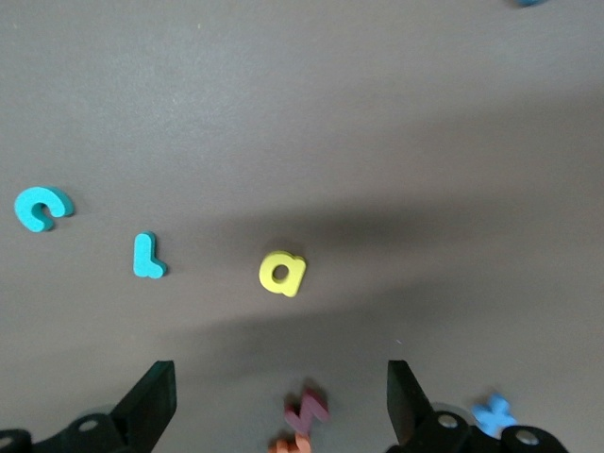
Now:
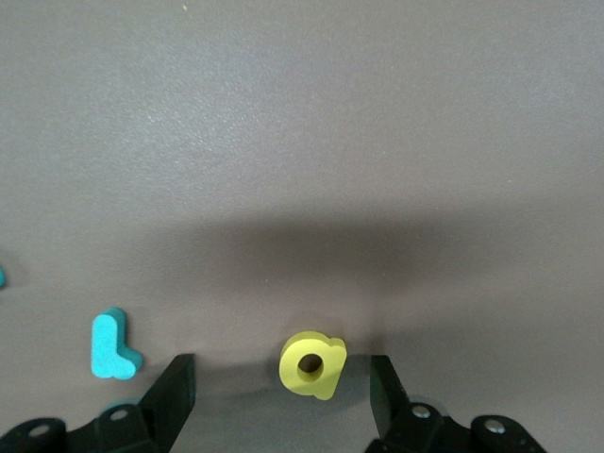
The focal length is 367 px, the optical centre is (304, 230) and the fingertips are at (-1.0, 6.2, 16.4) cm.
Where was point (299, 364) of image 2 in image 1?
[273, 271]
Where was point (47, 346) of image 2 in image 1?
[103, 255]
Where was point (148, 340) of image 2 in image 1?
[171, 254]
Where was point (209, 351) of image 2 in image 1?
[211, 263]
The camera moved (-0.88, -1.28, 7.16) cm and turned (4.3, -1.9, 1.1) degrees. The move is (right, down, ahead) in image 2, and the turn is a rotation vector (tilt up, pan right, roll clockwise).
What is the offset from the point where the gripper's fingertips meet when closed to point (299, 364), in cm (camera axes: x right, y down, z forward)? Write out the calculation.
In image 1: (273, 271)
Lens distortion: small
With the camera's turn undone = (273, 271) rotated by (-4.3, 1.9, -1.1) degrees = (286, 300)
Parallax in y = 300 − 364 = -64 px
Pixels from centre = 300 − 230 = 70 px
Depth = (focal length × move down − pixels from centre × move ahead) ÷ parallax = (367 × (-1.28) − 70 × 7.16) ÷ (-64) = (-469.76 − 501.2) ÷ (-64) = -970.96 ÷ (-64) = 15.2 cm
Right of the camera = (x − centre x) × depth ÷ focal length = (299 − 304) × 15.2 ÷ 367 = -0.2 cm
Down from the camera = (y − centre y) × depth ÷ focal length = (364 − 230) × 15.2 ÷ 367 = 5.5 cm
Offset = (right, down, depth) − fingertips = (-0.2, 5.5, 15.2) − (-1.0, 6.2, 16.4) = (0.8, -0.7, -1.2) cm
Is that point where the fingertips would close? yes
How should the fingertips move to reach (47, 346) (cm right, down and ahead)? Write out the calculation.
In image 1: (103, 255)
Lens distortion: small
With the camera's turn undone = (103, 255) rotated by (-4.3, 1.9, -1.1) degrees = (118, 286)
Parallax in x = 118 − 47 = 71 px
Pixels from centre = 118 − 304 = -186 px
Depth = (focal length × move right − pixels from centre × move ahead) ÷ parallax = (367 × (-0.88) − (-186) × 7.16) ÷ 71 = (-322.96 − (-1331.76)) ÷ 71 = 1008.8 ÷ 71 = 14.2 cm
Right of the camera ≈ -10.1 cm
Down from the camera ≈ 4.6 cm
Offset = (right, down, depth) − fingertips = (-10.1, 4.6, 14.2) − (-1.0, 6.2, 16.4) = (-9.1, -1.6, -2.2) cm
Is that point where the fingertips would close? no
